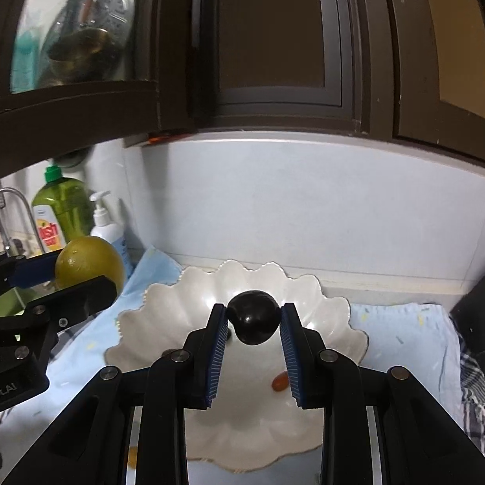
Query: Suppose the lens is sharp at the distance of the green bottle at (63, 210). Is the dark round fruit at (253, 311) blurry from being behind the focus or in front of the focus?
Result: In front of the focus.
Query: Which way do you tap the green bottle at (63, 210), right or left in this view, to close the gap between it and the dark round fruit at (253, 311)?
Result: Right.
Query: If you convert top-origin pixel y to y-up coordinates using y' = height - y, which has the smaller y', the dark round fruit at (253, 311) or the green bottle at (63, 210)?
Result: The dark round fruit.
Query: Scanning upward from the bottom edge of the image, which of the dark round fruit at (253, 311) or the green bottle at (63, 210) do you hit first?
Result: The dark round fruit.
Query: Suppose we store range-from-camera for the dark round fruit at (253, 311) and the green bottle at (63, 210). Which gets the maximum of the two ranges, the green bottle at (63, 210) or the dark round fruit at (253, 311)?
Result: The green bottle.
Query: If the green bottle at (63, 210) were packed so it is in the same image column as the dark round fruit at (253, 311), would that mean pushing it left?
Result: No.
